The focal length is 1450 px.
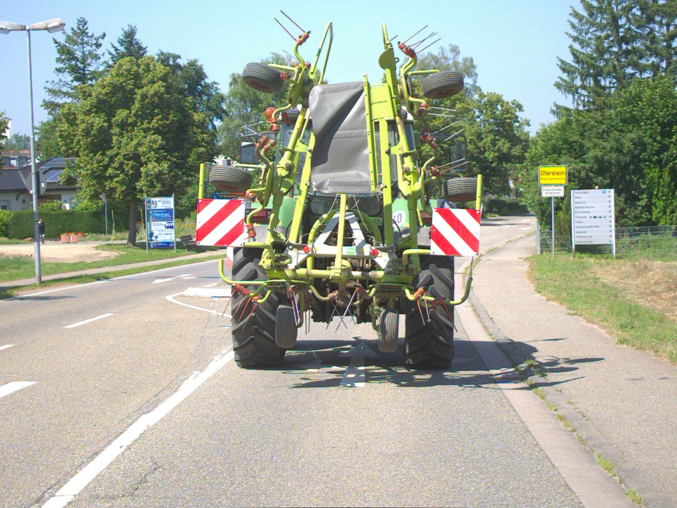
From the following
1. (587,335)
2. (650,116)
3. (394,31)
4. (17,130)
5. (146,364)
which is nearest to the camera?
(394,31)

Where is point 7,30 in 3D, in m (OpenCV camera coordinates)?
(-7.94, -5.32, 34.83)

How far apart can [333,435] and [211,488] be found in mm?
2186

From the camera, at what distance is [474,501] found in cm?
818

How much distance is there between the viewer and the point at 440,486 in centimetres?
861

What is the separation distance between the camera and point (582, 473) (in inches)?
356

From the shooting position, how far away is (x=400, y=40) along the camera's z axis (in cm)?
1339

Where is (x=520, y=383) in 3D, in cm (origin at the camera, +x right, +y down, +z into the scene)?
(179, 127, 1432)

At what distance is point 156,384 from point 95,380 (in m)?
0.75

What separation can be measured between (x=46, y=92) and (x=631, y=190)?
2617 centimetres

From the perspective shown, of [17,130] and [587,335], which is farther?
[17,130]

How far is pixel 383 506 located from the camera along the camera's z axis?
805 cm

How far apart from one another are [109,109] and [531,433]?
64.1m

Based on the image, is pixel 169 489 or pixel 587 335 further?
pixel 587 335

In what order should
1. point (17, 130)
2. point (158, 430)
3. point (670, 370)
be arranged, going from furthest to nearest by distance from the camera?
point (17, 130), point (670, 370), point (158, 430)

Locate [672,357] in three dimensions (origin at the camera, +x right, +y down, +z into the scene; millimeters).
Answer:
(3495, 1074, 15175)

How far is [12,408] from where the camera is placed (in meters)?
12.1

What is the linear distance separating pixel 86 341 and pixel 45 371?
3585 millimetres

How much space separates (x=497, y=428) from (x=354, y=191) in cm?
253

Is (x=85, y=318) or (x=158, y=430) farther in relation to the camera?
(x=85, y=318)

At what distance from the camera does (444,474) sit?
894 cm

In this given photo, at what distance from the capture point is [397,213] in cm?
1314

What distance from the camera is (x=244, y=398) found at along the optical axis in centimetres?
1287
